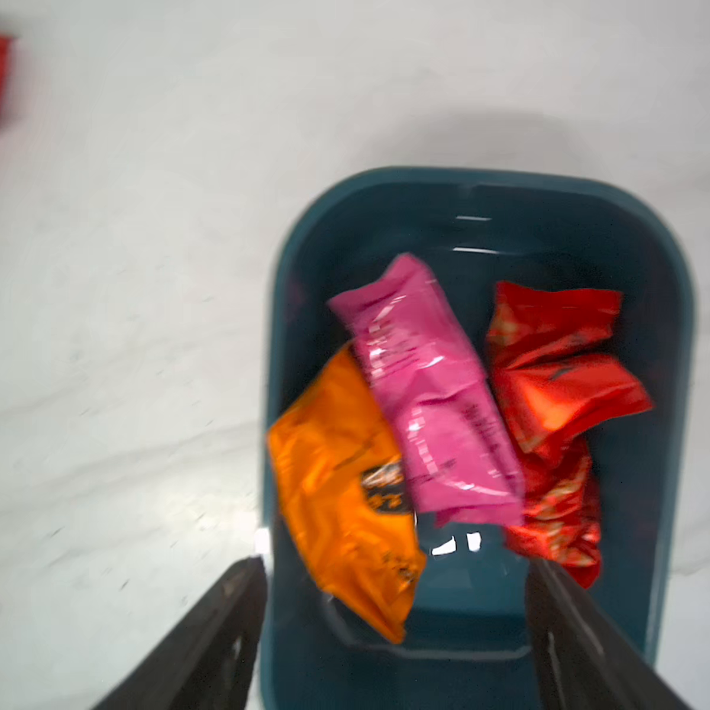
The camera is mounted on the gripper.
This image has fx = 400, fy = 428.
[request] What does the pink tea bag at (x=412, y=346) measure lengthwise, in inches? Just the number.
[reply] 4.3
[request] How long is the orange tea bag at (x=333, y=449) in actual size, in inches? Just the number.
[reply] 4.0
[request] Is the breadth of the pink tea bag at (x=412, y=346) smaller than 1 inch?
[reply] no
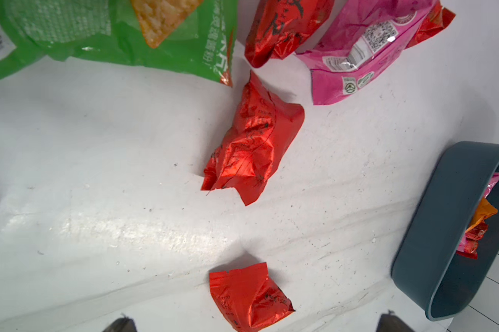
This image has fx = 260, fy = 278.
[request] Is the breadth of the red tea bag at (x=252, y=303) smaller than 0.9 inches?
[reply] no
